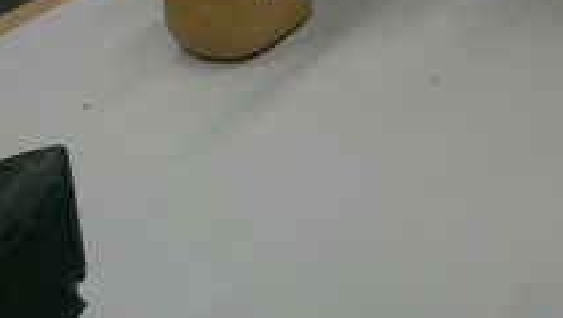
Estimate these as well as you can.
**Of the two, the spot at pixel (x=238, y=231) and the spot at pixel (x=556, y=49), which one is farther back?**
For the spot at pixel (x=238, y=231) versus the spot at pixel (x=556, y=49), the deeper object is the spot at pixel (x=556, y=49).

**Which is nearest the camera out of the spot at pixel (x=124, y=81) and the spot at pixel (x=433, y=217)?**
In the depth comparison of the spot at pixel (x=124, y=81) and the spot at pixel (x=433, y=217), the closer one is the spot at pixel (x=433, y=217).

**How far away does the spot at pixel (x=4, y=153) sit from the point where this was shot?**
The distance from the camera to the spot at pixel (x=4, y=153) comes out to 28.8 centimeters.

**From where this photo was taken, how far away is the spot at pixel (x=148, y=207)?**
The spot at pixel (x=148, y=207) lies at roughly 23.4 centimeters from the camera.

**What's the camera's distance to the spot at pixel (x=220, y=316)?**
The scene depth at the spot at pixel (x=220, y=316) is 18.4 centimeters.

